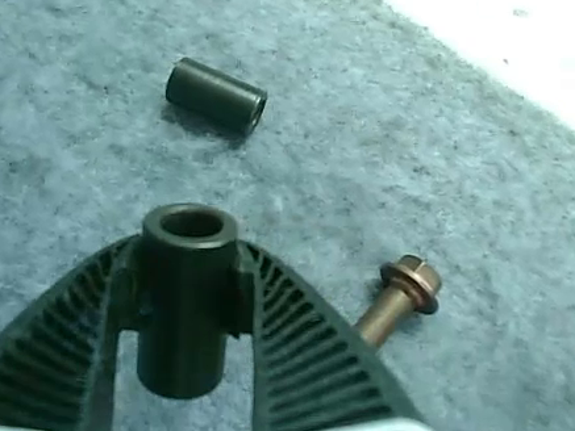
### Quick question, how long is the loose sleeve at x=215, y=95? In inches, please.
The span of the loose sleeve at x=215, y=95 along its longest direction is 1.4 in.

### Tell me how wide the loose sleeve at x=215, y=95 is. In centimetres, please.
The loose sleeve at x=215, y=95 is approximately 1.8 cm in width.

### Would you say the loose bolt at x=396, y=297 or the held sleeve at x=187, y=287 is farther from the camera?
Of the loose bolt at x=396, y=297 and the held sleeve at x=187, y=287, the camera is farther from the loose bolt.

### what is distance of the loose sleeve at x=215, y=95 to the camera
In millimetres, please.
The depth of the loose sleeve at x=215, y=95 is 214 mm.

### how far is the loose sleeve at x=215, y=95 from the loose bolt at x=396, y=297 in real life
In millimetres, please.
Straight-line distance, the loose bolt at x=396, y=297 to the loose sleeve at x=215, y=95: 91 mm.

